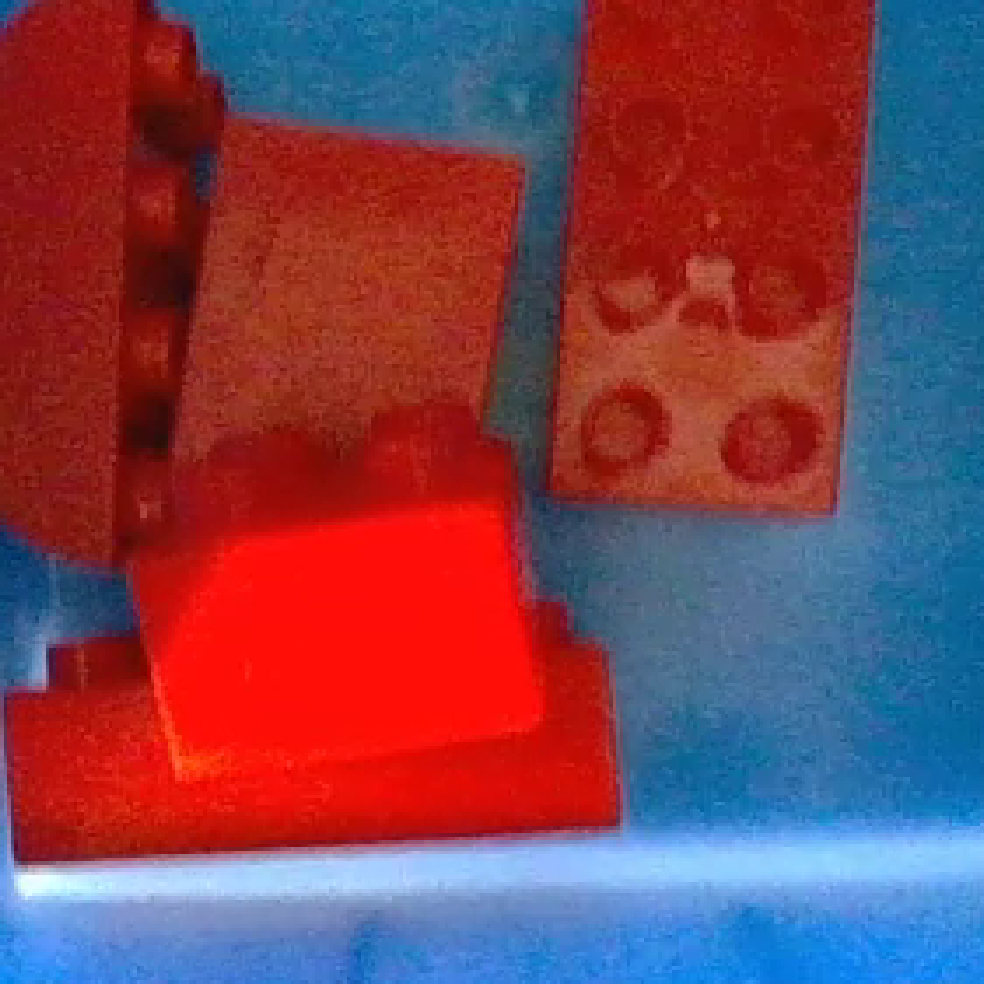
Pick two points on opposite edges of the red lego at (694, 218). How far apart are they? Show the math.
Real size ≈ 3.0 cm
Edge pixels: (572, 209), (855, 230)
Size in pixels = √((855 - 572)² + (230 - 209)²) = 284 px
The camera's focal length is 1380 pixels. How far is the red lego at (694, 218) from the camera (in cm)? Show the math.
Depth = focal length · real size / size in pixels = 1380 · 3.0 / 284 = 14.6 cm
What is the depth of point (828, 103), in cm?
14.4
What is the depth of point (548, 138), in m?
0.166
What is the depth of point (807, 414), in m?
0.145
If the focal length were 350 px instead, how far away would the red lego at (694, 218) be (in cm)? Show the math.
Depth = focal length · real size / size in pixels = 350 · 3.0 / 284 = 3.7 cm
